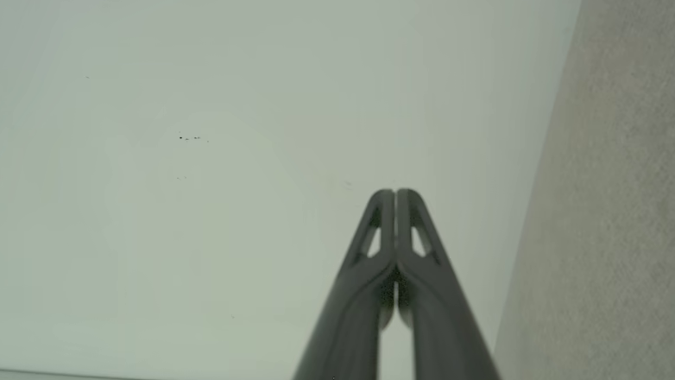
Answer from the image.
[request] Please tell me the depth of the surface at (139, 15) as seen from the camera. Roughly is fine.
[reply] Approx. 60 centimetres.
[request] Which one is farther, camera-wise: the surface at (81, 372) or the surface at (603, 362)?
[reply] The surface at (81, 372).
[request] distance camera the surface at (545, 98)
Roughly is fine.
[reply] Approx. 57 centimetres.
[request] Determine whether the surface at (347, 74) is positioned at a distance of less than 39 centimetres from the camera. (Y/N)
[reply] N.
